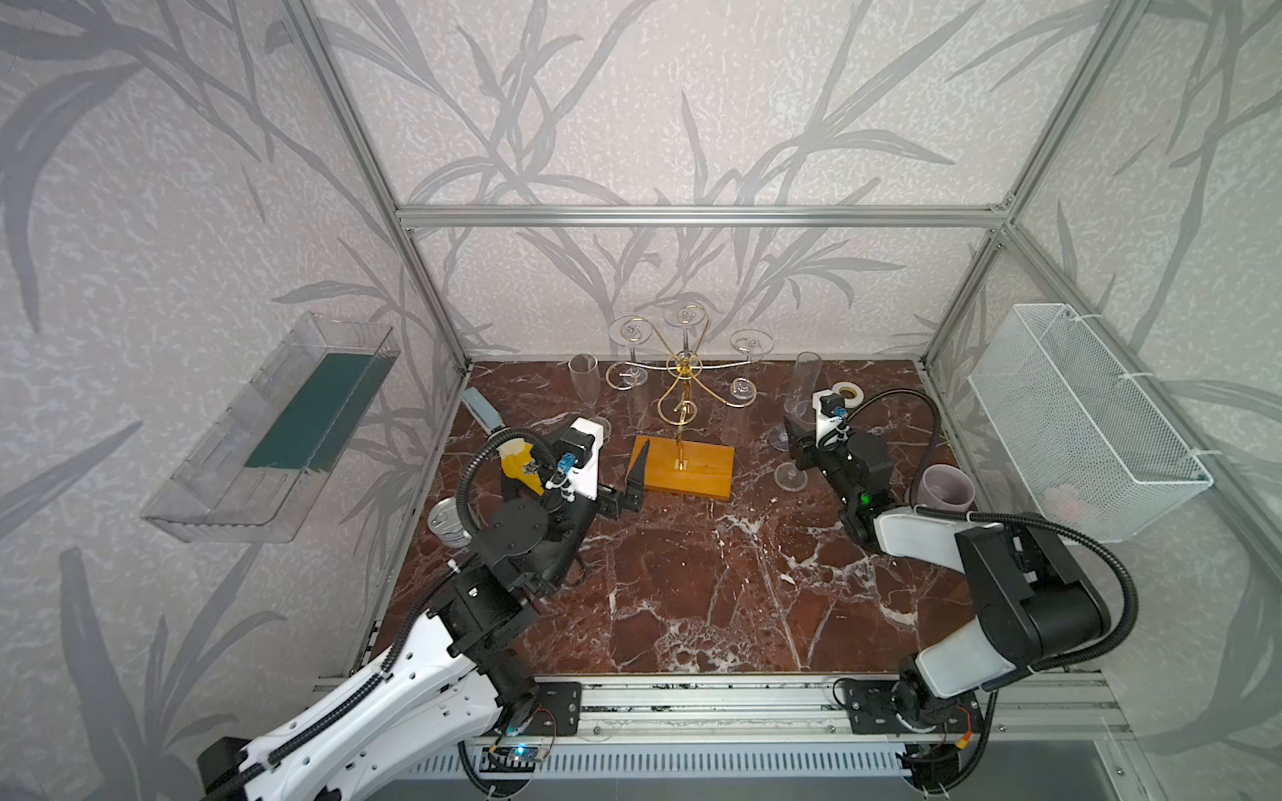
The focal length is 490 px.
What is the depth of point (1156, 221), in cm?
70.0
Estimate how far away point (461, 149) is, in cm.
88.8
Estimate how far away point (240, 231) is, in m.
0.648
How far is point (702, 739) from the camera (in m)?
0.728
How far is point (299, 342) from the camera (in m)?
0.749
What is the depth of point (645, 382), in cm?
88.0
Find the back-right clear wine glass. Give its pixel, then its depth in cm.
(752, 344), 80.2 cm
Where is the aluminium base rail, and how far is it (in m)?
(666, 709), 0.767 m
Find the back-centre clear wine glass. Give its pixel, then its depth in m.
(689, 316), 0.826 m
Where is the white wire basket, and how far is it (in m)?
(1117, 464), 0.616 m
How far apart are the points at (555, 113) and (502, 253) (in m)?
0.320
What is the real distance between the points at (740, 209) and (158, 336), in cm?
87.9
